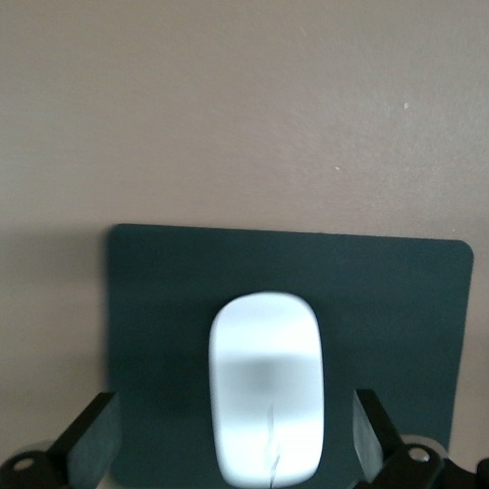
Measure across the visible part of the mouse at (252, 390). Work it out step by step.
Physical size: about 6.1 cm
Edge pixels: (210, 393), (323, 387)
Size in pixels = sqrt((323 - 210)^2 + (393 - 387)^2) = 113 px
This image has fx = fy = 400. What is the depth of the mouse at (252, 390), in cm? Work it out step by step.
Distance from the camera = focal length * physical size / size in pixels = 400 * 6.1 / 113 = 21.6 cm
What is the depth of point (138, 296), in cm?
22.2
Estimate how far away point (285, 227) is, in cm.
22.0
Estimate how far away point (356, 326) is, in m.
0.231
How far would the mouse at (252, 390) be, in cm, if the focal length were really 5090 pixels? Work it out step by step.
Distance from the camera = focal length * physical size / size in pixels = 5090 * 6.1 / 113 = 274.8 cm
